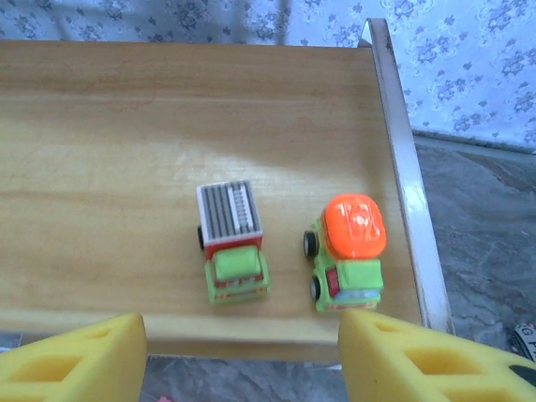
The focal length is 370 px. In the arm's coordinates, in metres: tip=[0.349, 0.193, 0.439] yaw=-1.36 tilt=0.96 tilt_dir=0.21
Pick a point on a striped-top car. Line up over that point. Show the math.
Striped-top car: pixel (230, 230)
Spot straight below the gripper: (245, 385)
Offset right in the image ≈ -0.005 m
Offset up in the image ≈ 0.049 m
Image right, in the arm's axes = (cos(yaw), sin(yaw)) = (cos(-1.36), sin(-1.36)) = (0.209, -0.978)
Image up, in the arm's axes = (-sin(yaw), cos(yaw)) = (0.978, 0.209)
Move = offset right · image right + offset up · image up = -0.005 · (0.209, -0.978) + 0.049 · (0.978, 0.209) = (0.047, 0.015) m
New position = tip + move = (0.349, 0.193) + (0.047, 0.015) = (0.396, 0.208) m
Distance to move = √(0.047² + 0.015²) = 0.049 m
Lined up before the move (within 0.02 m)? 0.049 ≥ 0.02, so no
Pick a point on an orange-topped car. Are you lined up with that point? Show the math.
Orange-topped car: pixel (346, 241)
Spot straight below the gripper: (245, 385)
Offset right in the image ≈ 0.045 m
Offset up in the image ≈ 0.045 m
Image right, in the arm's axes = (cos(yaw), sin(yaw)) = (cos(-1.36), sin(-1.36)) = (0.209, -0.978)
Image up, in the arm's axes = (-sin(yaw), cos(yaw)) = (0.978, 0.209)
Move = offset right · image right + offset up · image up = 0.045 · (0.209, -0.978) + 0.045 · (0.978, 0.209) = (0.053, -0.035) m
New position = tip + move = (0.349, 0.193) + (0.053, -0.035) = (0.402, 0.158) m
Distance to move = √(0.053² + (-0.035)²) = 0.064 m
Lined up (within 0.02 m)? 0.064 ≥ 0.02, so no
